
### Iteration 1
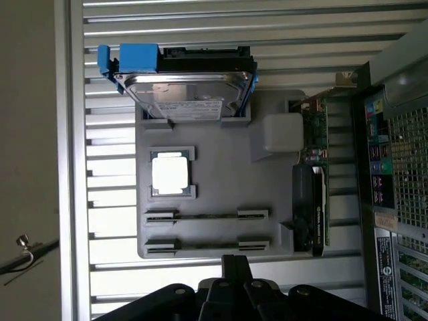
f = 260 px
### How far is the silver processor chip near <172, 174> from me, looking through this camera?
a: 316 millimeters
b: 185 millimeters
a


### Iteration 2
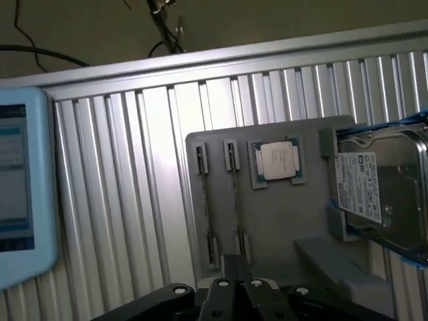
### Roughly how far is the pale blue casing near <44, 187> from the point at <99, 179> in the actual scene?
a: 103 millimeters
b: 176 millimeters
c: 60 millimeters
c

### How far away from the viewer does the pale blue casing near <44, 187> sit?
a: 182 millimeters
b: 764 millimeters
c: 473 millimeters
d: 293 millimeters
d

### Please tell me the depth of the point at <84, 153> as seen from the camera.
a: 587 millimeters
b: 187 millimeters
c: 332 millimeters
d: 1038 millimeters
c

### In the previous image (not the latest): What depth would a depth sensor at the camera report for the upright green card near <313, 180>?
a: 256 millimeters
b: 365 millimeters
a

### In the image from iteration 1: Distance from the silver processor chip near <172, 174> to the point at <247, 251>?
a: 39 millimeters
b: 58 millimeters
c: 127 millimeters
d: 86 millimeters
c


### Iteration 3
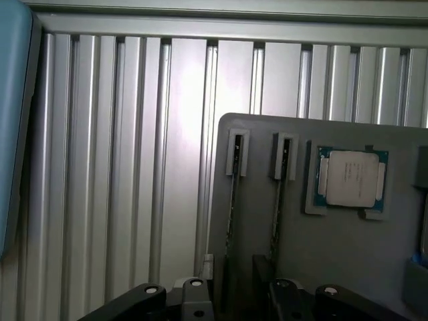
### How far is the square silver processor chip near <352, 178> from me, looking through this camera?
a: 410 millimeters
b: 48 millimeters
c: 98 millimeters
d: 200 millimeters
d


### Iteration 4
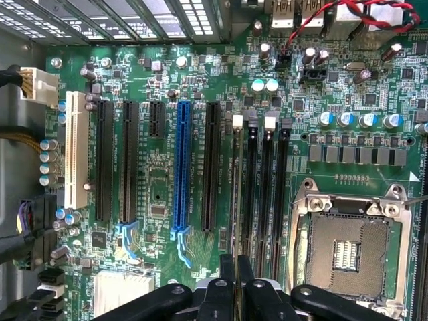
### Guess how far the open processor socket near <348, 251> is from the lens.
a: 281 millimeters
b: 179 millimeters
b

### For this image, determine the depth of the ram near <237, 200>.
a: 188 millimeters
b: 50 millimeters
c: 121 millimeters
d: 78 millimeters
a

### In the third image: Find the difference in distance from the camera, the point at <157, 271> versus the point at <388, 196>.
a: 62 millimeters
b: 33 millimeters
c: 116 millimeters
b

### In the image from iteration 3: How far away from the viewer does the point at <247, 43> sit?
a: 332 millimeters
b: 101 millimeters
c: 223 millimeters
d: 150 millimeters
c


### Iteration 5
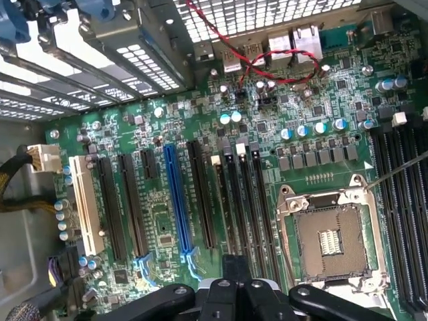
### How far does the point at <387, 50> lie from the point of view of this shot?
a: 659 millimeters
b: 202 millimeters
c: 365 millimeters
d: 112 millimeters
b


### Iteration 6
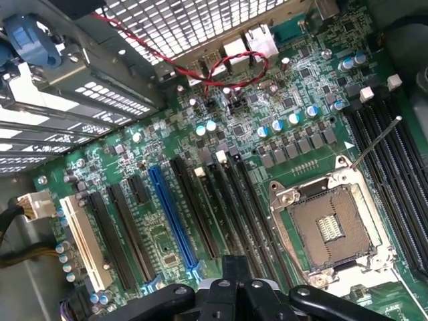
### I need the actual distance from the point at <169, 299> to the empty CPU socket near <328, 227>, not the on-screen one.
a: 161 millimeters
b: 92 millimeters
a

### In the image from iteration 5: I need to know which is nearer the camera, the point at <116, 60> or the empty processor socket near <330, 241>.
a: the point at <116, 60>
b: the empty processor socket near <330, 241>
a

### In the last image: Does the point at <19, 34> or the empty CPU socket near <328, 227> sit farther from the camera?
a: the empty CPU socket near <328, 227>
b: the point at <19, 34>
a

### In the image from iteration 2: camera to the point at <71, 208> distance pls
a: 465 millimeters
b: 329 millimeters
b

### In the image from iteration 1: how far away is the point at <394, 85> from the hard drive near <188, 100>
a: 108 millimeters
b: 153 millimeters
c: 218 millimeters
c

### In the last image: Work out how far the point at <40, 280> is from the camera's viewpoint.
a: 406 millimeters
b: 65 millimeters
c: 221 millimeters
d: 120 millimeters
c

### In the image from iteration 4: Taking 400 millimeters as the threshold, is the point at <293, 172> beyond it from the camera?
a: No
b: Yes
a

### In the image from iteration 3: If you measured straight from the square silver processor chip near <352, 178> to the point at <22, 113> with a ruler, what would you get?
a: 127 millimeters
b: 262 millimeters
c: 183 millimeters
b

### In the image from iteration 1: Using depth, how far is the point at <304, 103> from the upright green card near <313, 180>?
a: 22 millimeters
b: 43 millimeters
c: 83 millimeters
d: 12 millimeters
c

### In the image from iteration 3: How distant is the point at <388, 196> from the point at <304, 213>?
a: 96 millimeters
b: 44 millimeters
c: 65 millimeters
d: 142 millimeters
c

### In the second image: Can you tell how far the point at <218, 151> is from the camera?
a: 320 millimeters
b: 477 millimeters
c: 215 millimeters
a

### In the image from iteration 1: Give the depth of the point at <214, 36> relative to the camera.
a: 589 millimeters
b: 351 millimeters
b

